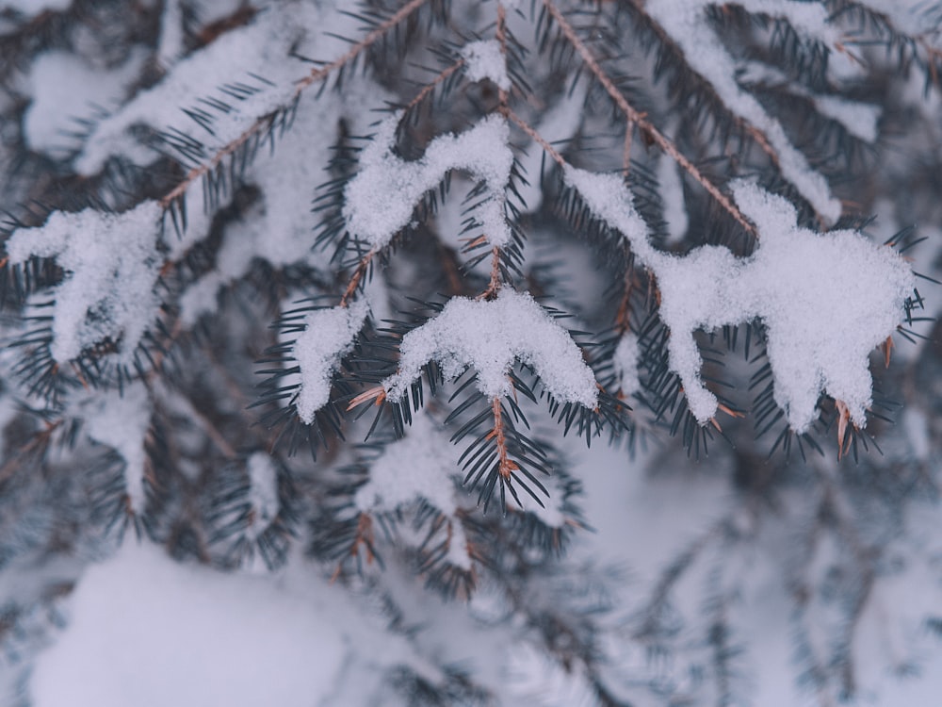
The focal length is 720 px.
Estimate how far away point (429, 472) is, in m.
0.393
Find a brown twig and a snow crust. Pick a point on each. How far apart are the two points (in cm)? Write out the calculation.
Brown twig: at (501, 442), depth: about 29.9 cm
Snow crust: at (777, 292), depth: about 32.1 cm
Difference in the image plane: about 14.0 cm
Depth difference = 32.1 - 29.9 = 2.2 cm
Distance = sqrt(difference in the image plane^2 + depth difference^2) = sqrt(14.0^2 + 2.2^2) = 14.2 cm
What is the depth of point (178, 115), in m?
0.402
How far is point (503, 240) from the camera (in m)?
0.318
